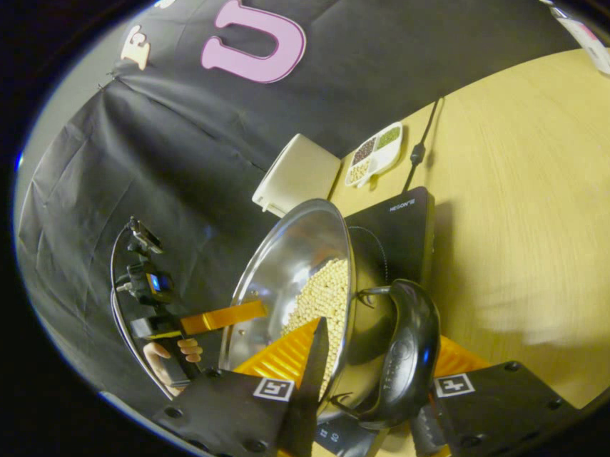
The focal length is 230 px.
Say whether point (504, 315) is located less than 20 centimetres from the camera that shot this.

Yes.

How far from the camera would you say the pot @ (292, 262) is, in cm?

About 31.0 centimetres.

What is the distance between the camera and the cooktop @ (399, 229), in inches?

About 7.8 inches.

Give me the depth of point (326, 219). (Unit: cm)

About 24.0 centimetres.

